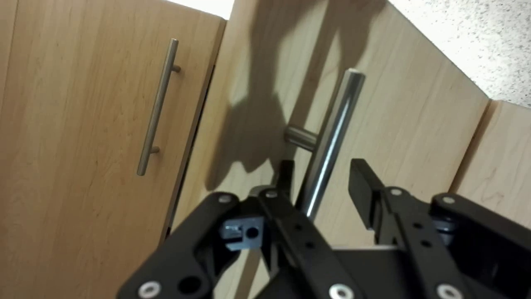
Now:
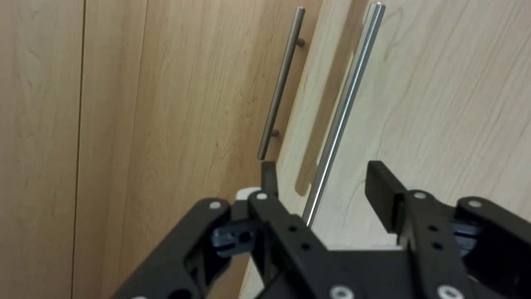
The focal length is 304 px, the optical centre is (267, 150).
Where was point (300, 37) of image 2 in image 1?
[175, 64]
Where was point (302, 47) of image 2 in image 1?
[179, 73]
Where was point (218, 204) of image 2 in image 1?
on the gripper
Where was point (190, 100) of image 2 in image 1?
[66, 117]
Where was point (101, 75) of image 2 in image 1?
out of view
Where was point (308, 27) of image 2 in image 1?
[183, 55]
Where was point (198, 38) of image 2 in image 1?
[75, 56]
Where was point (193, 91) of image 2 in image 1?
[70, 108]
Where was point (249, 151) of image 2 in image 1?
[130, 168]
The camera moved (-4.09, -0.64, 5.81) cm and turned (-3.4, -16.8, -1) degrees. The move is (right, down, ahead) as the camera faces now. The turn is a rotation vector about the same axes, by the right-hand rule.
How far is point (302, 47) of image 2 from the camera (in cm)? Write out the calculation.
Match in image 1: (179, 73)
Lens distortion: small
With the camera's turn undone = (179, 73) rotated by (3.4, 16.8, 1) degrees = (271, 56)
Shift in x = 271 - 302 = -31 px
Pixels from centre = 271 - 267 = 4 px
Depth = (focal length × move right - pixels from centre × move ahead) / shift = (304 × (-4.09) - 4 × 5.81) / (-31) = (-1243.36 - 23.24) / (-31) = -1266.6 / (-31) = 40.9 cm
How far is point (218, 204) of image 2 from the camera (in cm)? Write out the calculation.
Match in image 1: it moves with the camera, so can't triangulate
Estimated depth ≈ 11.7 cm
